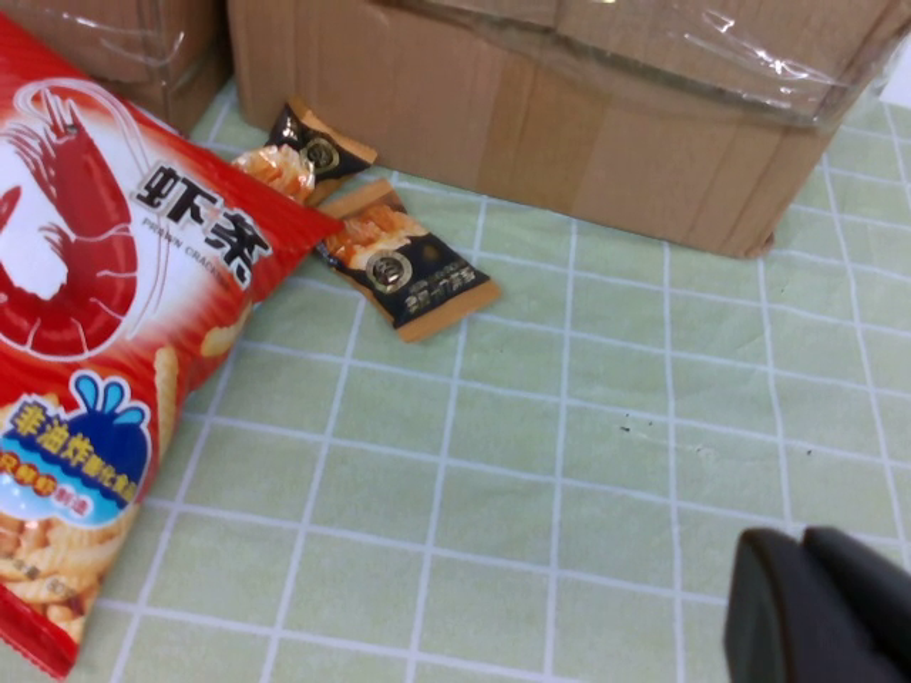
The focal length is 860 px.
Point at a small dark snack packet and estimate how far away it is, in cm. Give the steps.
Pixel: (422, 285)
Endpoints: (367, 295), (429, 234)
Apparent span = sqrt((429 - 367)^2 + (295 - 234)^2) = 87 px
Actual span ≈ 4.2 cm
Distance = focal length * actual span / apparent span = 860 * 4.2 / 87 = 41.5 cm
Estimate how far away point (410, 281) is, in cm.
38.8
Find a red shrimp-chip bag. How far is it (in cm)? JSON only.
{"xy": [144, 248], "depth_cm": 30.9}
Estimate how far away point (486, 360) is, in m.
0.39
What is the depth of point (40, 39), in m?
0.39
